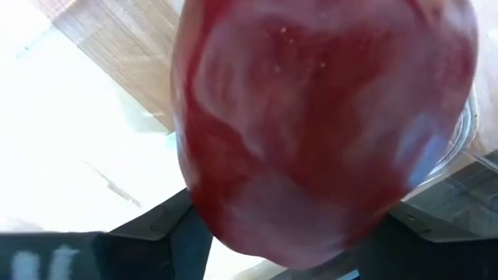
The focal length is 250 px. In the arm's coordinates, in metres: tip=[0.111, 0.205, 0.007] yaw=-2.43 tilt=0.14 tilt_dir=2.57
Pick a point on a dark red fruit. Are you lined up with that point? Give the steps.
Dark red fruit: at (319, 117)
Spot straight below the gripper: (274, 184)
Gap right in the image ≈ 0.005 m
Gap up in the image ≈ 0.044 m
Image right, in the arm's axes = (cos(yaw), sin(yaw)) = (cos(-2.43), sin(-2.43)) = (-0.757, -0.653)
Image up, in the arm's axes = (-sin(yaw), cos(yaw)) = (0.653, -0.757)
Move = gap right · image right + gap up · image up = 0.005 · (-0.757, -0.653) + 0.044 · (0.653, -0.757) = (0.025, -0.037) m
New position = tip + move = (0.111, 0.205) + (0.025, -0.037) = (0.136, 0.168) m
Length of the move = √(0.025² + (-0.037)²) = 0.045 m
Lined up (within 0.02 m)? 0.045 ≥ 0.02, so no
